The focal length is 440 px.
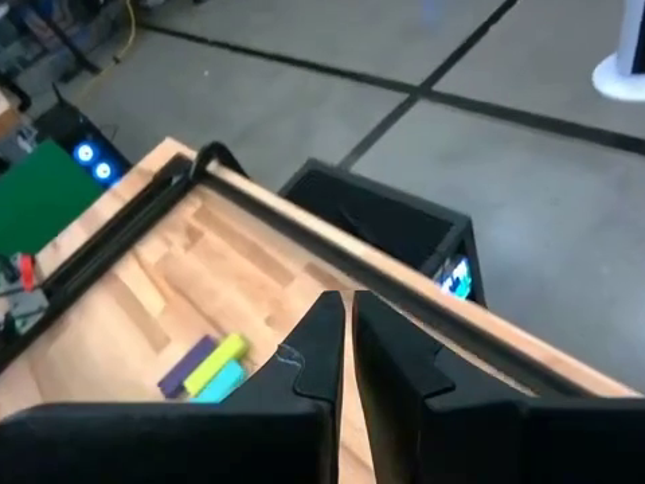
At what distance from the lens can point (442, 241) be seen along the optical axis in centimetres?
84.3

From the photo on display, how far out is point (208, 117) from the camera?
8.492ft

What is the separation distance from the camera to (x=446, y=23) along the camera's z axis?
7.359ft

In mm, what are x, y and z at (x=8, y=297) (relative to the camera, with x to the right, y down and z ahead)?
(-462, 82, 629)

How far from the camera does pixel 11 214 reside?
4.565 ft

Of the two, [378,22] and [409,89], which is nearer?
[409,89]

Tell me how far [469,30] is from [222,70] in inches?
62.46

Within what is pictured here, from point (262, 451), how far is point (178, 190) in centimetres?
68.8

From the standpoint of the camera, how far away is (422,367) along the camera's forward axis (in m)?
0.069

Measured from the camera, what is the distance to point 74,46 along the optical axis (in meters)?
3.895

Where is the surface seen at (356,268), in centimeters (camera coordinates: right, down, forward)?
(3.6, 2.8, 47.1)

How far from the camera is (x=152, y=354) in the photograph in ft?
1.705

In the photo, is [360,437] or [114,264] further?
[114,264]

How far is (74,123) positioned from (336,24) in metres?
1.644

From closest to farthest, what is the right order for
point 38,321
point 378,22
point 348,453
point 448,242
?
point 348,453
point 38,321
point 448,242
point 378,22

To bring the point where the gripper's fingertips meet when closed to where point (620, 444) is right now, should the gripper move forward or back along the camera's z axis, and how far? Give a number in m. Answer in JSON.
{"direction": "back", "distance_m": 0.073}

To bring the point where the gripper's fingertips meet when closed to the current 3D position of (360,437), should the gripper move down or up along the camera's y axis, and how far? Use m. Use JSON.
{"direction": "down", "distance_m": 0.152}

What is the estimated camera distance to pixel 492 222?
4.772ft

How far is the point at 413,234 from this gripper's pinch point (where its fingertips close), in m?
0.791

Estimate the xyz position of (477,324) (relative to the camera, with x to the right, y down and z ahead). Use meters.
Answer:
(0.136, 0.072, 0.387)

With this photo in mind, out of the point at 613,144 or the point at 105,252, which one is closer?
the point at 105,252

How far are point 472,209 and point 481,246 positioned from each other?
16.3 cm

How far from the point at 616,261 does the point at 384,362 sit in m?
1.413

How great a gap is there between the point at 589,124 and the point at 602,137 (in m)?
0.083

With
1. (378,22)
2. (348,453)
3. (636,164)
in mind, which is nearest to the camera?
(348,453)

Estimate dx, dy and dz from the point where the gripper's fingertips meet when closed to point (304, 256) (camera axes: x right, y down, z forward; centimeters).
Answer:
(-3.0, -0.1, 41.6)

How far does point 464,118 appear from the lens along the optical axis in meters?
1.793
